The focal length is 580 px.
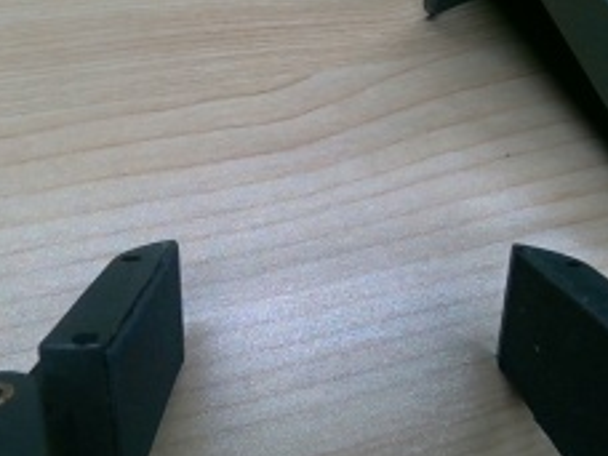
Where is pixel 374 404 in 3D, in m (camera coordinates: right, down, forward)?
(0.013, 0.032, 0.103)

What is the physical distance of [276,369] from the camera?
106 millimetres

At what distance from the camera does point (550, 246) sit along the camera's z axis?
0.122 meters

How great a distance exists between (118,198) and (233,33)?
57 mm

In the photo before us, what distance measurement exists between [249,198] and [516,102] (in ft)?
0.229

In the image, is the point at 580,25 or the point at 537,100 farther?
the point at 537,100

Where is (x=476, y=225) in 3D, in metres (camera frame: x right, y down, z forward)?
(0.036, 0.000, 0.124)

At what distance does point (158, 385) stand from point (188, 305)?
0.034m

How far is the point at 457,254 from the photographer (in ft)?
0.393

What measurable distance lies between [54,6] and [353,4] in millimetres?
81

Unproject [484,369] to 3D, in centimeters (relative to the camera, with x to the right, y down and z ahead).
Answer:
(3.3, 2.6, 10.7)

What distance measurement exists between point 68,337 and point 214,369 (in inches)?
1.77

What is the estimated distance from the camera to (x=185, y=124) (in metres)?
0.136

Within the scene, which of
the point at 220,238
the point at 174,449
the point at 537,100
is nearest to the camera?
the point at 174,449

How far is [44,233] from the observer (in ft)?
0.390

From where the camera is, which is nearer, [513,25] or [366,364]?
[366,364]

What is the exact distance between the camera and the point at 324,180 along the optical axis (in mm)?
129

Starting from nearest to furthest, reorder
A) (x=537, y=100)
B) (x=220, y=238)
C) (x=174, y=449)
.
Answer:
1. (x=174, y=449)
2. (x=220, y=238)
3. (x=537, y=100)

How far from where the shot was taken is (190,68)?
0.145 metres

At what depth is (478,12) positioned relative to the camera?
0.160 m

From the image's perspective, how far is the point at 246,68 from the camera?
146 mm

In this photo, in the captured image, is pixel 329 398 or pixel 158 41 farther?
pixel 158 41

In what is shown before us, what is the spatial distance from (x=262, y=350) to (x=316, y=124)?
0.057 meters
